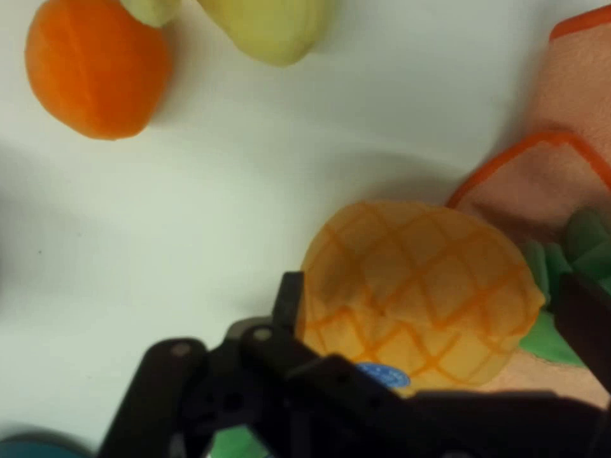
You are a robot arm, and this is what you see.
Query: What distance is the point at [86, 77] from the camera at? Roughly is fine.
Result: 7 inches
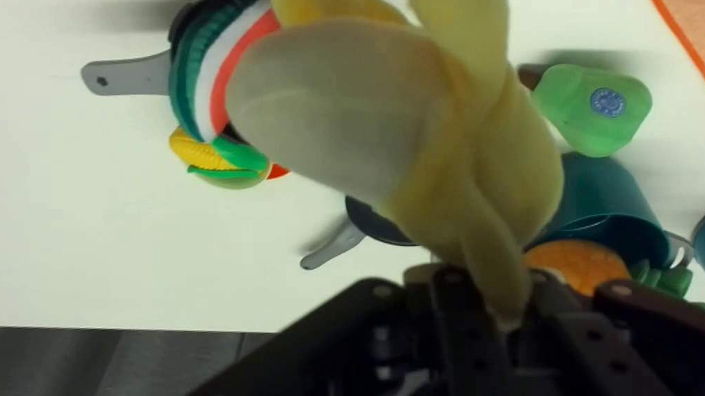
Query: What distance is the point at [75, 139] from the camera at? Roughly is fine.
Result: 19 inches
